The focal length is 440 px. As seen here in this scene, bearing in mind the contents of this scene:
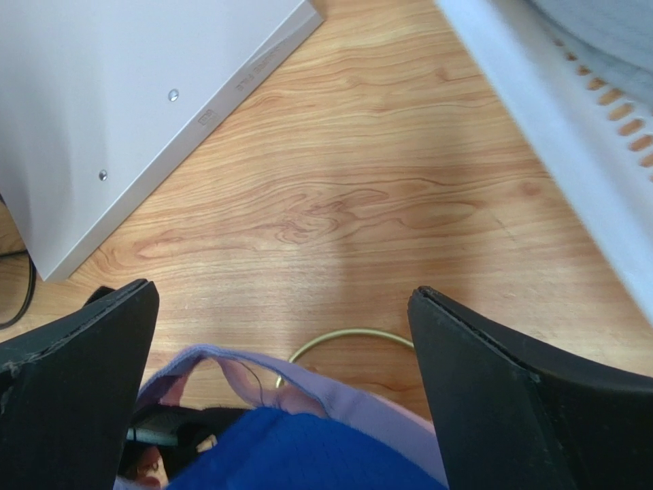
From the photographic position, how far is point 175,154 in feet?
1.037

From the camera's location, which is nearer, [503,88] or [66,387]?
[66,387]

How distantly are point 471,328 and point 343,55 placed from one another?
22.8cm

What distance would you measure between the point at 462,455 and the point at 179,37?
30.7cm

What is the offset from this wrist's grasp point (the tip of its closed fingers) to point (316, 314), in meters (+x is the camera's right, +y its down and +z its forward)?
(0.008, 0.032, 0.161)

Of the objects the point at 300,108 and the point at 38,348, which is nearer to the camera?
the point at 38,348

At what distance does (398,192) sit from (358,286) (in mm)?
68

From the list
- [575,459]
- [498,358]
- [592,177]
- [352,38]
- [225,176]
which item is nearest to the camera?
[575,459]

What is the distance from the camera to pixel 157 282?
1.139 feet

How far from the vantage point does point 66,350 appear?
0.087 m

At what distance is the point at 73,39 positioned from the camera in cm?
33.3

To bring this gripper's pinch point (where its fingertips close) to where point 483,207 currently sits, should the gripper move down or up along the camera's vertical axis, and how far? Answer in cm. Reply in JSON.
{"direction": "up", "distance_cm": 3.9}

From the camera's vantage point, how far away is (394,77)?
276mm

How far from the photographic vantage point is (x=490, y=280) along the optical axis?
0.902 ft

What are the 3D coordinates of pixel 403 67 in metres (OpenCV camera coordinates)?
(0.047, -0.109, 0.274)

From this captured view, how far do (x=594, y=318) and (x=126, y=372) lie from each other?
9.87 inches

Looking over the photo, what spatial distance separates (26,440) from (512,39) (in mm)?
187

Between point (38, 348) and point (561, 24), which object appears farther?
point (561, 24)

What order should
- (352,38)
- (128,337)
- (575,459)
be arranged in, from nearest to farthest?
1. (575,459)
2. (128,337)
3. (352,38)

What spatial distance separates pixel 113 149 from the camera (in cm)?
32.3

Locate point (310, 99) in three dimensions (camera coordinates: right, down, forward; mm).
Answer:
(-11, -97, 293)

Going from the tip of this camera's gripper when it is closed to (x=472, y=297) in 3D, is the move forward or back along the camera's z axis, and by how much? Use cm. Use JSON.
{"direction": "forward", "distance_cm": 13.1}

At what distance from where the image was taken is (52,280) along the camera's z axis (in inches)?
14.18

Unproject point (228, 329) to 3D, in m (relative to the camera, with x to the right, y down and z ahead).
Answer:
(-0.076, 0.065, 0.333)

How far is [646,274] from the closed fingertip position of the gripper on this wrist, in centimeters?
12.6

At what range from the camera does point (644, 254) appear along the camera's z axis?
161 millimetres

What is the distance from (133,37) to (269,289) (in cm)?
21.4
